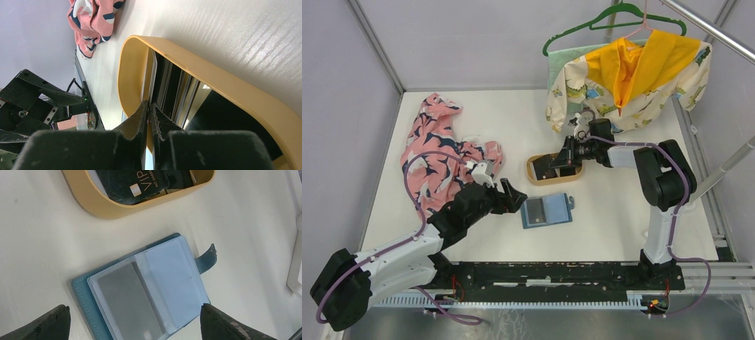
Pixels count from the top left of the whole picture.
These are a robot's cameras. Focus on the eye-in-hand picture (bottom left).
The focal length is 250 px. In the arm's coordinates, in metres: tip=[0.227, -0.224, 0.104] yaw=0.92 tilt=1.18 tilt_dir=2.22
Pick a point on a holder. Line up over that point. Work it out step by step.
Holder: at (172, 278)
Going straight down, the gripper lands at: (77, 319)
Offset right in the image ≈ 0.106 m
Offset up in the image ≈ 0.048 m
Image right, in the arm's axes = (cos(yaw), sin(yaw)) = (cos(0.92), sin(0.92)) = (0.606, 0.796)
Image up, in the arm's axes = (-sin(yaw), cos(yaw)) = (-0.796, 0.606)
Move = offset right · image right + offset up · image up = 0.106 · (0.606, 0.796) + 0.048 · (-0.796, 0.606) = (0.026, 0.113) m
New position = tip + move = (0.227, -0.224) + (0.026, 0.113) = (0.253, -0.111) m
Length of the move = √(0.026² + 0.113²) = 0.116 m
Lined up already (within 0.02 m)? 0.116 ≥ 0.02, so no
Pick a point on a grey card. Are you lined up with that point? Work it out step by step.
Grey card: at (128, 310)
Going straight down, the gripper lands at: (77, 319)
Offset right in the image ≈ 0.048 m
Offset up in the image ≈ 0.009 m
Image right, in the arm's axes = (cos(yaw), sin(yaw)) = (cos(0.92), sin(0.92)) = (0.606, 0.796)
Image up, in the arm's axes = (-sin(yaw), cos(yaw)) = (-0.796, 0.606)
Move = offset right · image right + offset up · image up = 0.048 · (0.606, 0.796) + 0.009 · (-0.796, 0.606) = (0.022, 0.044) m
New position = tip + move = (0.227, -0.224) + (0.022, 0.044) = (0.249, -0.180) m
Length of the move = √(0.022² + 0.044²) = 0.049 m
Lined up (within 0.02 m)? 0.049 ≥ 0.02, so no
